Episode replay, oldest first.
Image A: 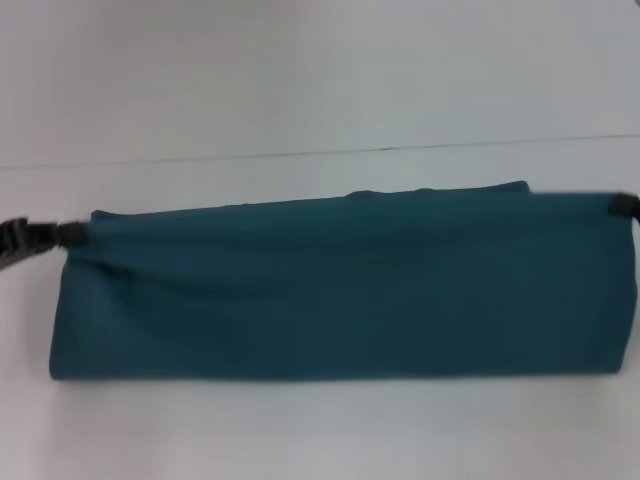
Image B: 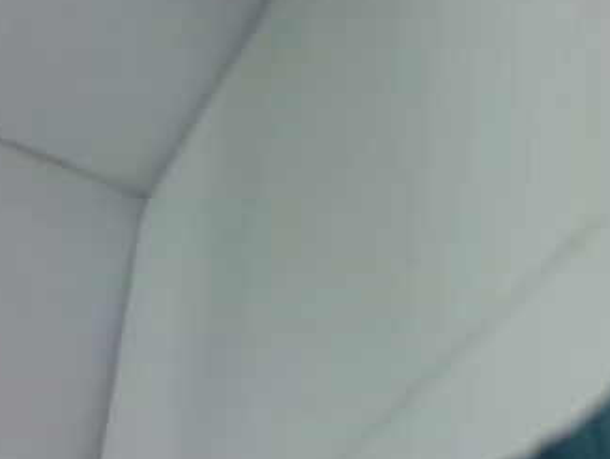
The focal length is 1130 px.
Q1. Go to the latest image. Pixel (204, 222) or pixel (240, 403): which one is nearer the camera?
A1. The nearer one is pixel (240, 403).

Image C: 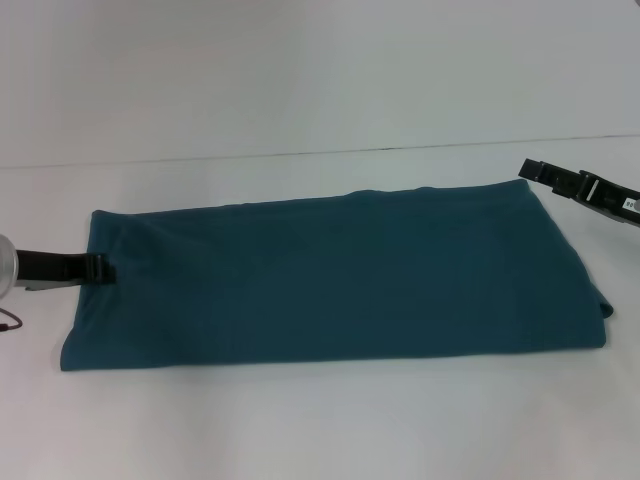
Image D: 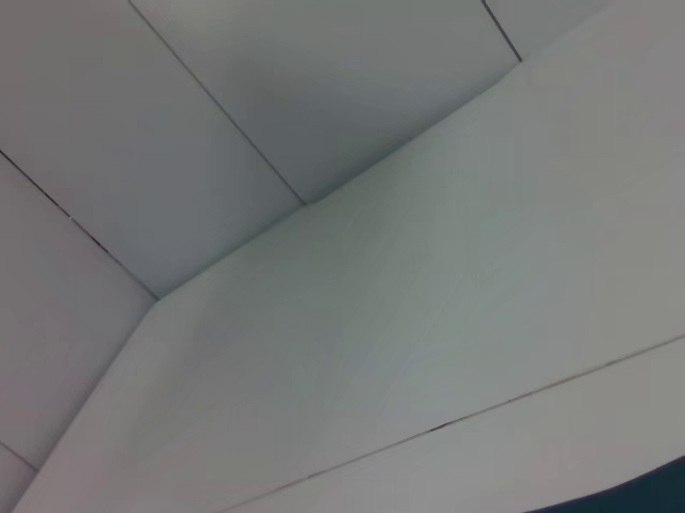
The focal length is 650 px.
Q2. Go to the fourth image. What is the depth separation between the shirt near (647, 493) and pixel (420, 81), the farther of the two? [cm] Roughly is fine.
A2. Pixel (420, 81) sits 59 cm further back.

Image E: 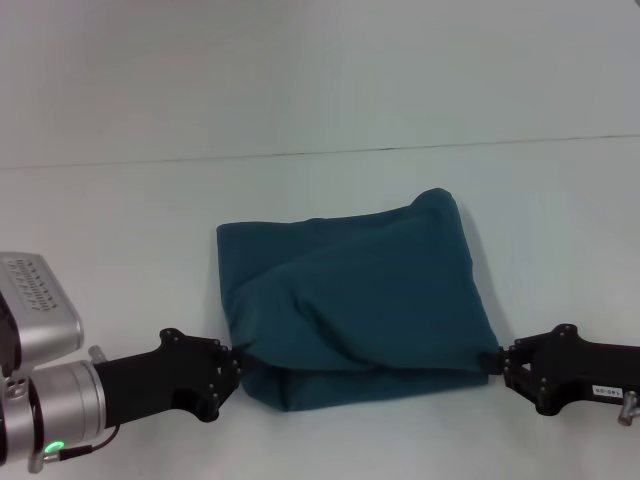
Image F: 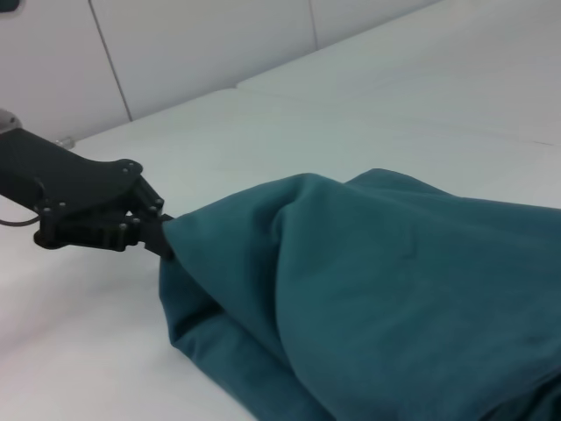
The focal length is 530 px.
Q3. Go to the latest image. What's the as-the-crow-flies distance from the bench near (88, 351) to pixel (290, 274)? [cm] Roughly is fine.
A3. I'd say 16 cm.

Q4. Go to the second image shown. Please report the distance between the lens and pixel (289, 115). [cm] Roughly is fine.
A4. 95 cm or so.

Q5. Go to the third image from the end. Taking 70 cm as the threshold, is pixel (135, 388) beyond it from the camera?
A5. Yes

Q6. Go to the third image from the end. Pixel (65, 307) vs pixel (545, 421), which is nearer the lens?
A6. Pixel (545, 421).

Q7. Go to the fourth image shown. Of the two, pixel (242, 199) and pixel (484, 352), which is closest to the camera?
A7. Pixel (484, 352) is closer.

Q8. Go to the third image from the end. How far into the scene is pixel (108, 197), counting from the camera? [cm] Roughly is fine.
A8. That's 112 cm.

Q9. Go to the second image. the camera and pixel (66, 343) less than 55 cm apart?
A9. No

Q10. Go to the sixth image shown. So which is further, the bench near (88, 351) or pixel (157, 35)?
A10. Looks like pixel (157, 35).

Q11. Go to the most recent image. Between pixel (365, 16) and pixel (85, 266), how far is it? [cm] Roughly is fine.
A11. Roughly 82 cm.

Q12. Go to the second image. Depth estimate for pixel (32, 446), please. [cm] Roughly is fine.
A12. 113 cm from the camera.

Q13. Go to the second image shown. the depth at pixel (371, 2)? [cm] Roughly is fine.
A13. 86 cm.

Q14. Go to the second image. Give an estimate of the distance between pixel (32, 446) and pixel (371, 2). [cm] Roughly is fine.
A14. Roughly 57 cm.

